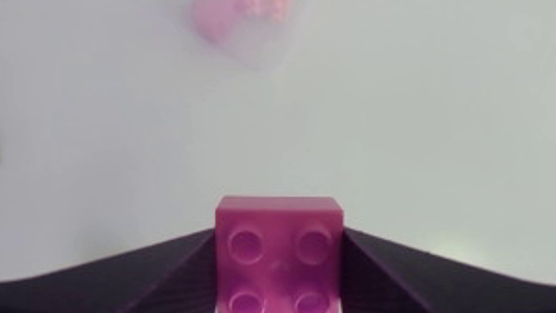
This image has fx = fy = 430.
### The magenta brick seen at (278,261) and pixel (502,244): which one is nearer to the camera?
It's the magenta brick seen at (278,261).

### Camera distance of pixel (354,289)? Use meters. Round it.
That's 0.08 meters.

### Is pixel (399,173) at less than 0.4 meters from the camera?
yes

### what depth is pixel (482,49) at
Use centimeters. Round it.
It's about 30 centimeters away.

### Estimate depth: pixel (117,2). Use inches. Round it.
11 inches or so.

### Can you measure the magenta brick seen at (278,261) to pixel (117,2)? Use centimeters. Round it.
About 26 centimeters.

